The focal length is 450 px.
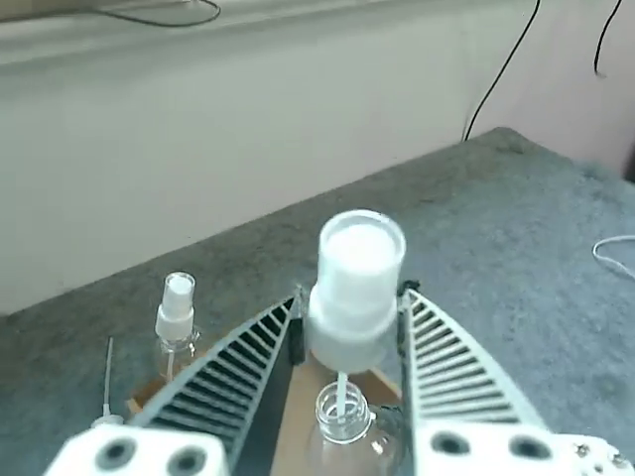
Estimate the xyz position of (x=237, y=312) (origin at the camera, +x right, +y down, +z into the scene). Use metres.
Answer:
(-0.078, 0.075, 0.443)

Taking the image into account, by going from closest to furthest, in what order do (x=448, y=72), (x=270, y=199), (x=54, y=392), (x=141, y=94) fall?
(x=54, y=392) → (x=141, y=94) → (x=270, y=199) → (x=448, y=72)

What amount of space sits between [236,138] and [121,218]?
147mm

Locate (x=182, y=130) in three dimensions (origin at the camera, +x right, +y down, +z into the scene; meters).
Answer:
(-0.136, -0.107, 0.453)

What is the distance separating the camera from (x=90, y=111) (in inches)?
15.67

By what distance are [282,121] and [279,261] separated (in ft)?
0.524

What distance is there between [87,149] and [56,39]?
10.5cm

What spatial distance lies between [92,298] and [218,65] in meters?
0.270

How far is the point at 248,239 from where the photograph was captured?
1.748 feet

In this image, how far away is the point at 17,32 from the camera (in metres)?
0.315

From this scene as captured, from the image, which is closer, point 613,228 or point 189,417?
point 189,417

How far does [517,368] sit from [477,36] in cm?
45.1

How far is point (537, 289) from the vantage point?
17.92 inches

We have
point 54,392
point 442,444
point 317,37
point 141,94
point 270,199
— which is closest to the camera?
point 442,444

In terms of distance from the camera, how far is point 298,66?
0.487 metres

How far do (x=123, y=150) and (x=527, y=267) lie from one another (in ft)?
1.407

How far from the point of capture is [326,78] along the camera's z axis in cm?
51.6

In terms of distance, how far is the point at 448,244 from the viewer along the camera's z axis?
0.514 meters

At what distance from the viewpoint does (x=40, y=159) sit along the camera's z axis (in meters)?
0.395

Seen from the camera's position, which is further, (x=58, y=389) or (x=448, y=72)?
(x=448, y=72)

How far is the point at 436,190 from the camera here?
602 mm

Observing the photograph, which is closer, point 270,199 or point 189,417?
point 189,417

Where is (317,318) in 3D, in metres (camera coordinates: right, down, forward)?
(0.000, 0.024, 0.129)
